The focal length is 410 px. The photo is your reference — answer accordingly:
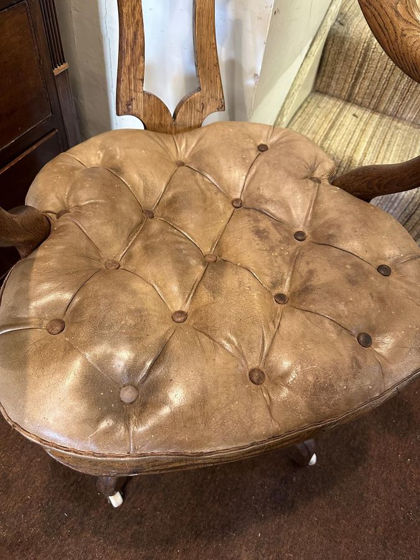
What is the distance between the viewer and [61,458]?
0.52 meters

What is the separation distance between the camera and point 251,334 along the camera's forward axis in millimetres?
583

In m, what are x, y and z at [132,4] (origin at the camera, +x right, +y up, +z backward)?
(-0.13, 0.46, -0.68)

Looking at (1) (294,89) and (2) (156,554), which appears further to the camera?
(1) (294,89)

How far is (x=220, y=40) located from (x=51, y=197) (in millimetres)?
494

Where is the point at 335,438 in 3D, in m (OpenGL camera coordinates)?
(0.30, -0.38, -0.99)

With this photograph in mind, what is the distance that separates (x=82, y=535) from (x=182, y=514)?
0.66 ft

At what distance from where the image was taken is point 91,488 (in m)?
0.88

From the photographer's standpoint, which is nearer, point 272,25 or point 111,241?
point 111,241

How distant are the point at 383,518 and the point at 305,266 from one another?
24.6 inches

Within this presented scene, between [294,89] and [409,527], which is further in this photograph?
[294,89]

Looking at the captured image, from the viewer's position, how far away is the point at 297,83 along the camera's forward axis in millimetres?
1074

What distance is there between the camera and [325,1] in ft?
3.41

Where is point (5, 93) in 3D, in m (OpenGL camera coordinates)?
(-0.37, 0.34, -0.74)

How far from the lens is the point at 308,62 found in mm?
1077

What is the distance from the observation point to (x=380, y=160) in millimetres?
1086

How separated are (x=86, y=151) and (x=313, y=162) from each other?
1.37ft

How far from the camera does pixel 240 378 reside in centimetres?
55

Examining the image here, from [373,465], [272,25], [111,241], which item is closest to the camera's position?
[111,241]

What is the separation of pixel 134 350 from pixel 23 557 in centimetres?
57

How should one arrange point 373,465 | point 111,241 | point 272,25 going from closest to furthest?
point 111,241 → point 272,25 → point 373,465

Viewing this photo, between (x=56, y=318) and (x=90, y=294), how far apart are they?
0.18 ft

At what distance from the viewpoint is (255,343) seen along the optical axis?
0.58m
